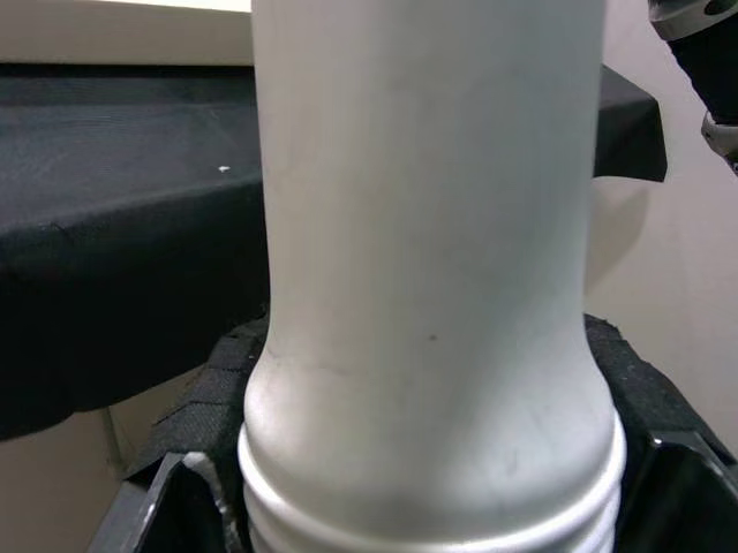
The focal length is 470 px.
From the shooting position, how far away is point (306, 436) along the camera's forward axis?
0.058 metres

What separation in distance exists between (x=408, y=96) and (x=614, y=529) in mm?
64

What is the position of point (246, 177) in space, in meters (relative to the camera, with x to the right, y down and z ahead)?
(-0.061, -0.047, 0.224)

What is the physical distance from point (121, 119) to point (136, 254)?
0.269 ft

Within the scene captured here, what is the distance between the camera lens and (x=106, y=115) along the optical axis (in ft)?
0.754

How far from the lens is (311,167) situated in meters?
0.060

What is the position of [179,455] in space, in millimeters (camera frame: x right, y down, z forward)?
(-25, 23, 60)

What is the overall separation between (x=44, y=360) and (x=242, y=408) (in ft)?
0.557

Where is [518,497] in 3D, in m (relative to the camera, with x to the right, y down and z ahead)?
(0.017, 0.026, 0.055)

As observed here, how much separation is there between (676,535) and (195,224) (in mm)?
197

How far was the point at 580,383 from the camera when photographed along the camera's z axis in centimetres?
6.1

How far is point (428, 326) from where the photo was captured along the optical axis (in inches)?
2.22

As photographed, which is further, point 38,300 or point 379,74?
point 38,300

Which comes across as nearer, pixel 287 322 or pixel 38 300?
pixel 287 322

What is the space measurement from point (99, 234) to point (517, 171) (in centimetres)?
17.5

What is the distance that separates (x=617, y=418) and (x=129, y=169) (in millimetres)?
208

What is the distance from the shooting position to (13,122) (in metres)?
0.206

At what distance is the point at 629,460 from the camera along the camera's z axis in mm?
64

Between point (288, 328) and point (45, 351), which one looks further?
point (45, 351)

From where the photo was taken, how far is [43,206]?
0.582 feet

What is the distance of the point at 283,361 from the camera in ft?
0.203
